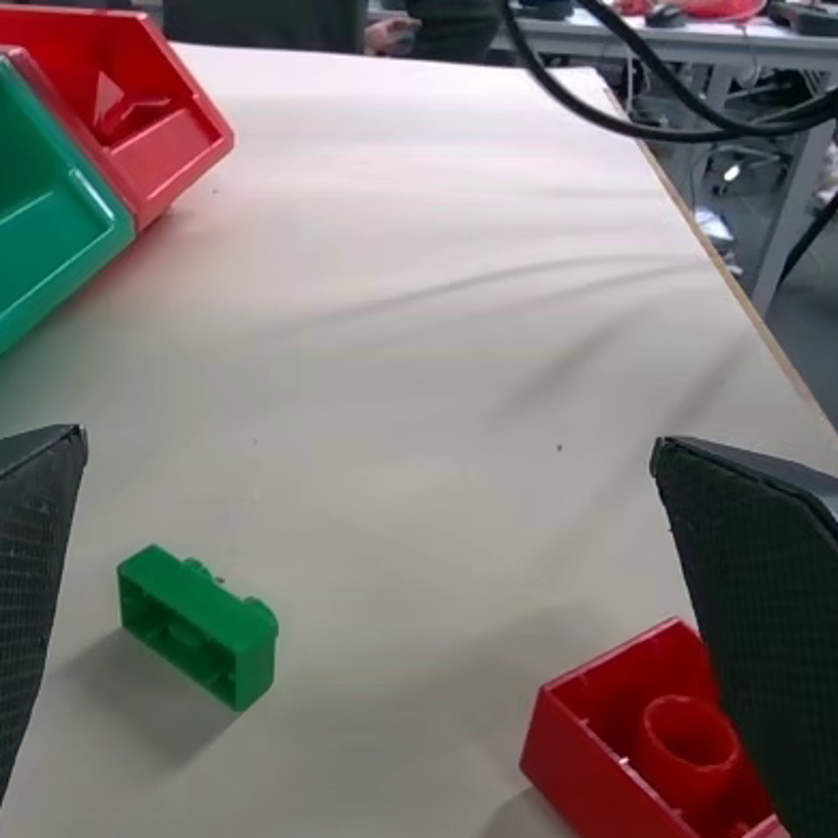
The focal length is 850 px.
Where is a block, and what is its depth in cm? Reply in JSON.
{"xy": [211, 633], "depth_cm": 14.6}
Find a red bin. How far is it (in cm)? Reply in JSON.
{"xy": [106, 71], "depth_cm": 37.0}
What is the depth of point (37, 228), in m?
0.236
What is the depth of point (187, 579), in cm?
15.5
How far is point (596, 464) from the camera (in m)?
0.217
